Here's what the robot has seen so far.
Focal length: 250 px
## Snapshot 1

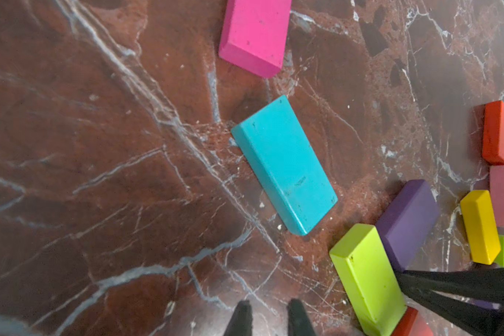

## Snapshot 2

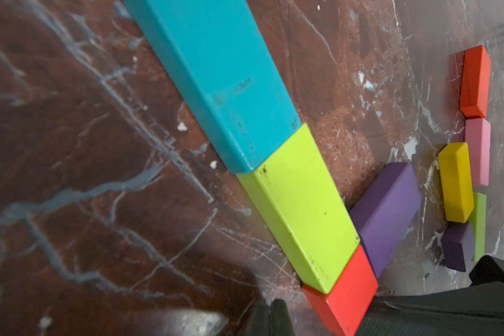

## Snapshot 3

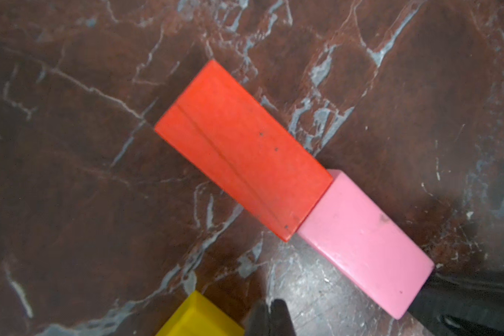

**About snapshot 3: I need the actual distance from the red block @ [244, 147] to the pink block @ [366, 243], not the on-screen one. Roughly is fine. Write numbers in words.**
Six centimetres.

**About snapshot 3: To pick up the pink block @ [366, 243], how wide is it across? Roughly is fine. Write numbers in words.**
Three centimetres.

